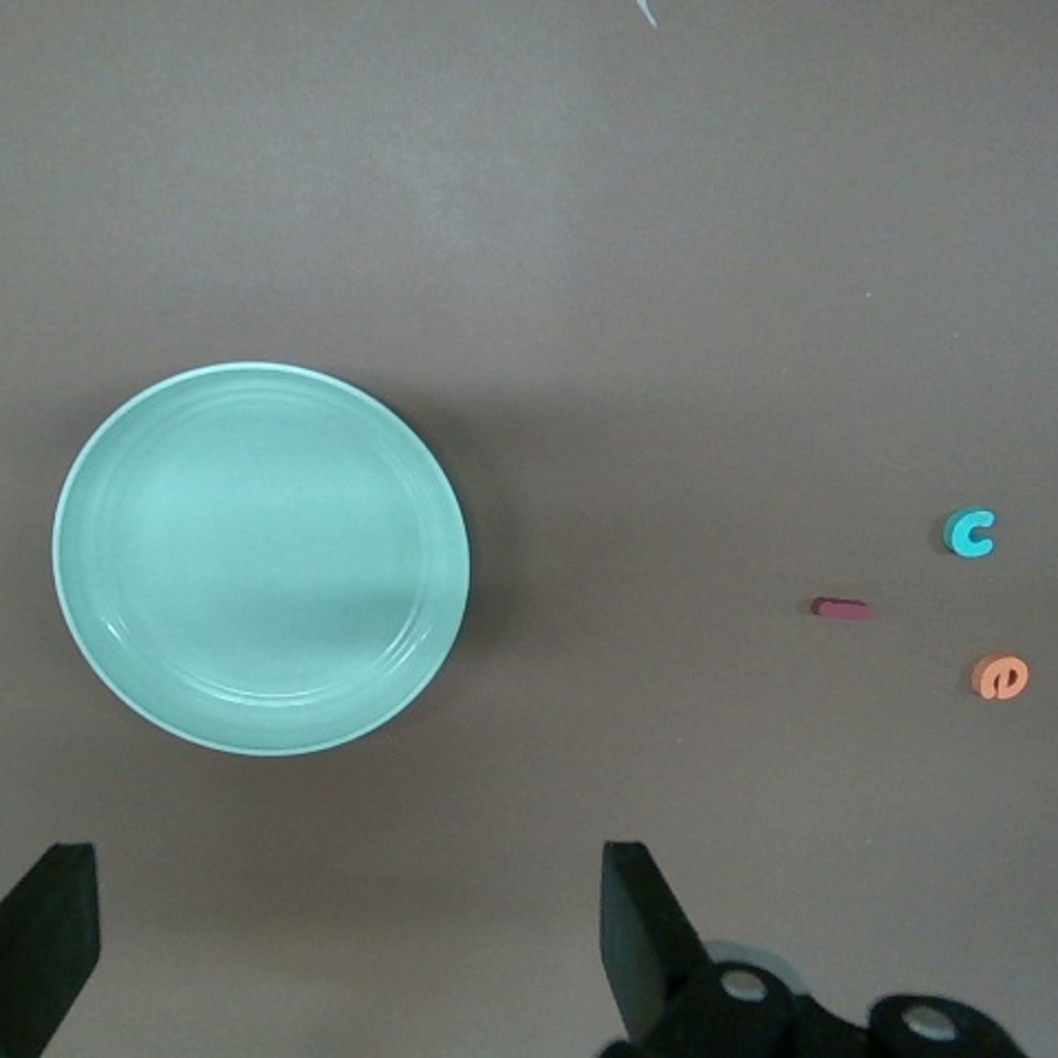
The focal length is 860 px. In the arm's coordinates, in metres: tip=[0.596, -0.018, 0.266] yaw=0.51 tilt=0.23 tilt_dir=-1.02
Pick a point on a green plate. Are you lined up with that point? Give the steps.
Green plate: at (261, 560)
Going straight down, the gripper lands at: (378, 493)
Offset right in the image ~ -0.060 m
Offset up in the image ~ -0.034 m
Image right, in the arm's axes = (cos(yaw), sin(yaw)) = (cos(0.51), sin(0.51)) = (0.873, 0.488)
Image up, in the arm's axes = (-sin(yaw), cos(yaw)) = (-0.488, 0.873)
Move = offset right * image right + offset up * image up = -0.060 * (0.873, 0.488) + (-0.034) * (-0.488, 0.873) = (-0.036, -0.059) m
Target = tip + move = (0.596, -0.018) + (-0.036, -0.059) = (0.560, -0.077) m
Length of the move = sqrt((-0.036)**2 + (-0.059)**2) = 0.069 m
Lined up (within 0.02 m)? 0.069 >= 0.02, so no
